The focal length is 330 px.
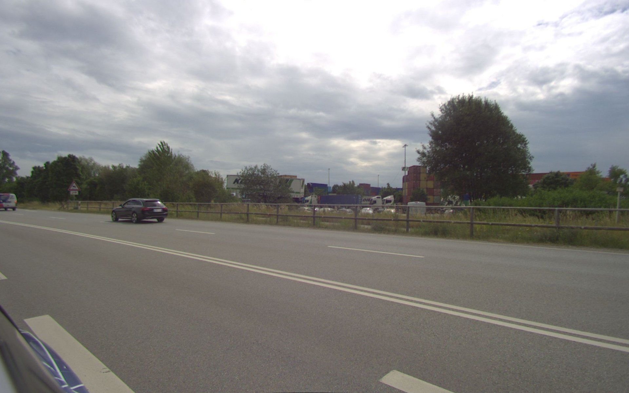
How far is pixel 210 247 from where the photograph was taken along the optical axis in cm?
1002

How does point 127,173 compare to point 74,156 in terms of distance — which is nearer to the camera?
point 74,156

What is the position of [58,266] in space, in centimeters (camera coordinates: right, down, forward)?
(-557, 152, 723)

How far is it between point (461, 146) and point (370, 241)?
26.6m

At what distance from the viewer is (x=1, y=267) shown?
710 cm

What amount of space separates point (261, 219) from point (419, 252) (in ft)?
50.5

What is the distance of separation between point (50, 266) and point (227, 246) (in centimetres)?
441

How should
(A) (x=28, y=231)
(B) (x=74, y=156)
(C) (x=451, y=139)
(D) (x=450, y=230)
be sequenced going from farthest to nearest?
(B) (x=74, y=156) > (C) (x=451, y=139) > (A) (x=28, y=231) > (D) (x=450, y=230)

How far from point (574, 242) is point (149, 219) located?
19411mm

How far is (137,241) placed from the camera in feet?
37.7

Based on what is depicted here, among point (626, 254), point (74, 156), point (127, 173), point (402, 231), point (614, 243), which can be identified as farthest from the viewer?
point (127, 173)

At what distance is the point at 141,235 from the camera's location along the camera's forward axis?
13.2 metres

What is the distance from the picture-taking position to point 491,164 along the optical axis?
3064 centimetres

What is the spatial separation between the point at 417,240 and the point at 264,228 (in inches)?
305

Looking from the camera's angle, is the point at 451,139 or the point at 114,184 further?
the point at 114,184

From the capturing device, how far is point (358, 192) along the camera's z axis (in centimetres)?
7862

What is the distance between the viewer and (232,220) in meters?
21.5

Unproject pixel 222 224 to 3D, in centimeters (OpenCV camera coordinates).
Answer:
(-510, 164, 1911)

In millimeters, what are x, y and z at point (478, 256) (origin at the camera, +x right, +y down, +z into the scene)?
(4177, 1469, 8106)

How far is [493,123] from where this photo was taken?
31.7m

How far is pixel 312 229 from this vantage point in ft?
51.4

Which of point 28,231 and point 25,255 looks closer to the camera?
point 25,255

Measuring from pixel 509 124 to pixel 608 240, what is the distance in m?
28.6
